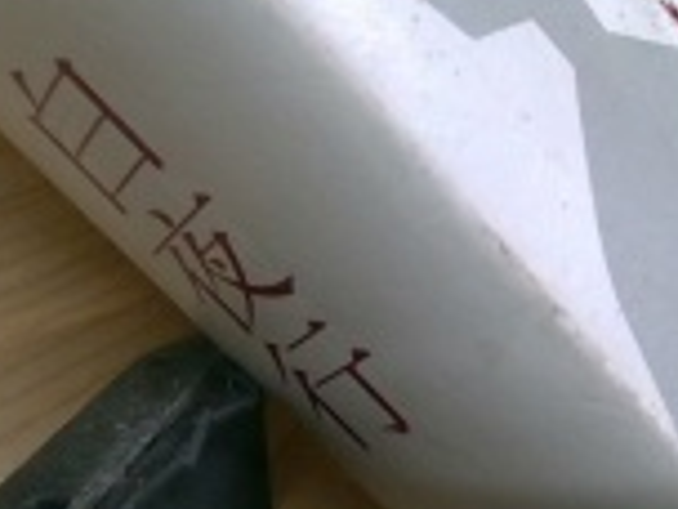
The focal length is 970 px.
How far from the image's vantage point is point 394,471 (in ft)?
0.257

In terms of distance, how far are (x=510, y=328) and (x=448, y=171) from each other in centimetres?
1.2

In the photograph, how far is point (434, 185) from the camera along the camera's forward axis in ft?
0.217

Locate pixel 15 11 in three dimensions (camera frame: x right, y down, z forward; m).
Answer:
(-0.021, -0.016, 0.071)

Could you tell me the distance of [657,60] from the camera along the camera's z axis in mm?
84

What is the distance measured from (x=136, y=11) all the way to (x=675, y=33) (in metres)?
0.049

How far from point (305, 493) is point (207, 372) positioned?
1.40 inches

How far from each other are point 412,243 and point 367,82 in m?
0.011

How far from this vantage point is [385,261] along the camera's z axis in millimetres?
68

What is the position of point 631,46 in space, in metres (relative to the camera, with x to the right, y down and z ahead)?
(0.026, -0.018, 0.083)

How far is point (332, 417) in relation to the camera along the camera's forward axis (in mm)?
78

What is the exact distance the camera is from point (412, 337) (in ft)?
0.230

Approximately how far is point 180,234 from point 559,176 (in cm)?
2.8

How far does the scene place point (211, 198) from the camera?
0.071m

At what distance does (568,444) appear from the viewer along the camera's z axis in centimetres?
6.9

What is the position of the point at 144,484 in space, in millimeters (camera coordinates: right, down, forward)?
(-13, 16, 71)

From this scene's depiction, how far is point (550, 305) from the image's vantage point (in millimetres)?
67

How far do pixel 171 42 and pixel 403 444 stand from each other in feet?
0.110
